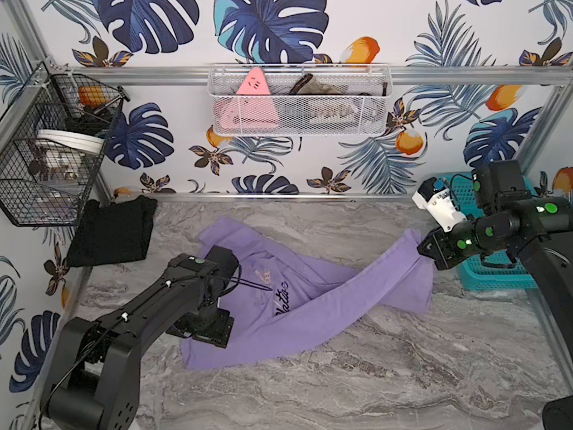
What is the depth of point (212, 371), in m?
0.912
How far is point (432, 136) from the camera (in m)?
1.115
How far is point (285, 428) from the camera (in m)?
0.840
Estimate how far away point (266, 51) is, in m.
0.933
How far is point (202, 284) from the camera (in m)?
0.643
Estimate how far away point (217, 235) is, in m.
1.123
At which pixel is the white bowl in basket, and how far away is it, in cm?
(78, 143), 81.3 cm
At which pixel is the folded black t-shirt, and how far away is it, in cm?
(114, 232), 109.6 cm
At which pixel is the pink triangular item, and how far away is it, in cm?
(253, 108), 88.3 cm
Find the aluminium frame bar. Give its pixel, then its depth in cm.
(309, 75), 91.6 cm
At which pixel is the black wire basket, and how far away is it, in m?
(39, 167), 0.945 m
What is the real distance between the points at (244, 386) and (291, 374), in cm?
10.3
